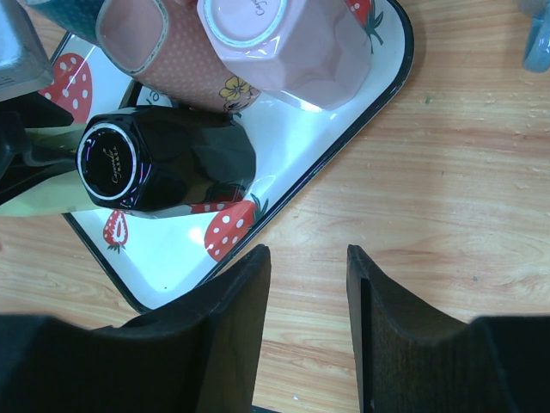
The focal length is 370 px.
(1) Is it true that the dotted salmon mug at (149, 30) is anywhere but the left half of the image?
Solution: no
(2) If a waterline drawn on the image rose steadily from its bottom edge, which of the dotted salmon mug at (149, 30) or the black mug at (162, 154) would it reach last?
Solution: the dotted salmon mug
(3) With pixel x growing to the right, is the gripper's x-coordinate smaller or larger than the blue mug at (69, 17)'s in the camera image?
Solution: larger
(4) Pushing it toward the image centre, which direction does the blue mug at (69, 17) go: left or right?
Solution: right
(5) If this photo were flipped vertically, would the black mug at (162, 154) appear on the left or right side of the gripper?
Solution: left
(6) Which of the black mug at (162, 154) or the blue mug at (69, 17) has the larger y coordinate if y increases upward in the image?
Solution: the blue mug
